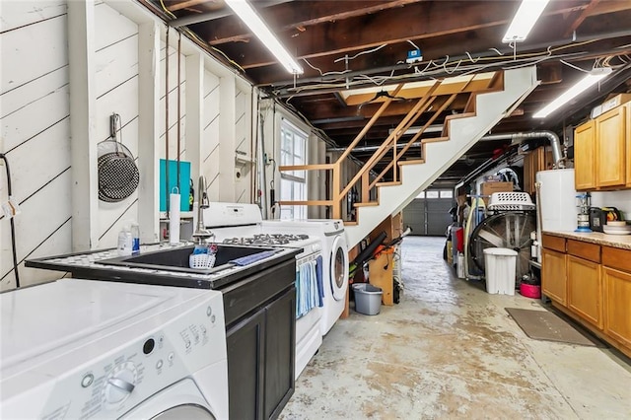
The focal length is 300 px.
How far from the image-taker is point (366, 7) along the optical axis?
7.66 feet

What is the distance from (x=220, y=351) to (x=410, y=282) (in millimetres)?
4937

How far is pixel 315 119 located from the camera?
516 cm

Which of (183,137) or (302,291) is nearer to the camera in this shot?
(302,291)

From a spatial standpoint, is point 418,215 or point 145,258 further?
point 418,215

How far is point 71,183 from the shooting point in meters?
1.77

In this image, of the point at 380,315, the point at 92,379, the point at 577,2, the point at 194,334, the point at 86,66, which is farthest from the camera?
the point at 380,315

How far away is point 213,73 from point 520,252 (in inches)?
204

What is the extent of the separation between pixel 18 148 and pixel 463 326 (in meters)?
3.90

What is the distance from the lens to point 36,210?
1623mm

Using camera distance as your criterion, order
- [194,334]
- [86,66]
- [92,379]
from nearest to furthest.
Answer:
[92,379], [194,334], [86,66]

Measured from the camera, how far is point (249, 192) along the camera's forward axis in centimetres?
357

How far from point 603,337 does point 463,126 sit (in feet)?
8.14

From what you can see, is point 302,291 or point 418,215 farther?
point 418,215

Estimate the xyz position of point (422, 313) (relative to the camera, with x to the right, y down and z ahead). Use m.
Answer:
(1.31, 1.26, 3.73)

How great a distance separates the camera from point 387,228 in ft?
14.3

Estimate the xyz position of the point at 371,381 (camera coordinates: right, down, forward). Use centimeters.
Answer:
(41, 126, 225)

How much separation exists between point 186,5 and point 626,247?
3.95 meters

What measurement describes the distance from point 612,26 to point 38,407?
4.10 metres

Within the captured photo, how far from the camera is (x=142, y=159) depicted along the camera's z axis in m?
2.22

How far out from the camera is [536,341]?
2.91 m

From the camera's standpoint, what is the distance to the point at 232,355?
1.18m

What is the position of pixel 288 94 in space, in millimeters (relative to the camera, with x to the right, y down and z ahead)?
(-337, -1441, 3789)
